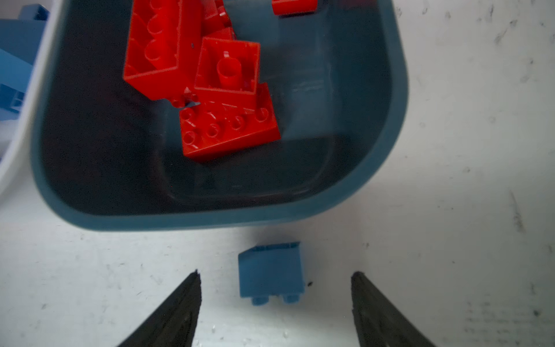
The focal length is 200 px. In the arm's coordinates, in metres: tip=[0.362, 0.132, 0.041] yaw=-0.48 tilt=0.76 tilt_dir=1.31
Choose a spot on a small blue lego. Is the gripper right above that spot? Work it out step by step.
Small blue lego: pixel (270, 270)
Where the gripper would land: (274, 281)
Error right in the picture ≈ -0.001 m
Error up in the picture ≈ 0.005 m
Picture right, in the arm's axes = (cos(yaw), sin(yaw)) = (cos(-0.48), sin(-0.48)) = (0.887, -0.462)
Picture up, in the arm's axes = (-sin(yaw), cos(yaw)) = (0.462, 0.887)
Move = error right × picture right + error up × picture up = -0.001 × (0.887, -0.462) + 0.005 × (0.462, 0.887) = (0.001, 0.005) m
Goal = tip + move = (0.362, 0.132) + (0.001, 0.005) = (0.363, 0.137) m
Length of the move = √(0.001² + 0.005²) = 0.005 m
Lined up (within 0.02 m)? 0.005 < 0.02, so yes
